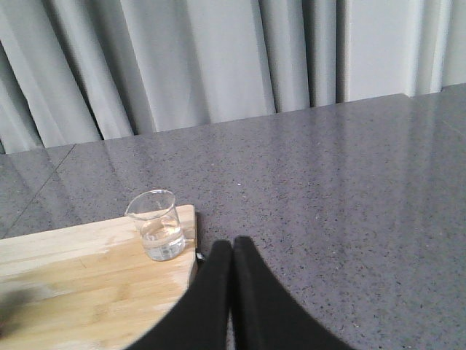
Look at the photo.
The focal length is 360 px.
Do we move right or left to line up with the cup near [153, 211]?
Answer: left
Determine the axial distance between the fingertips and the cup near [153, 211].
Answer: ~0.236m
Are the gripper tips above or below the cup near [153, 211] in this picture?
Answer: below
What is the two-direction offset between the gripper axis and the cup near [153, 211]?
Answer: left: 0.084m; down: 0.103m
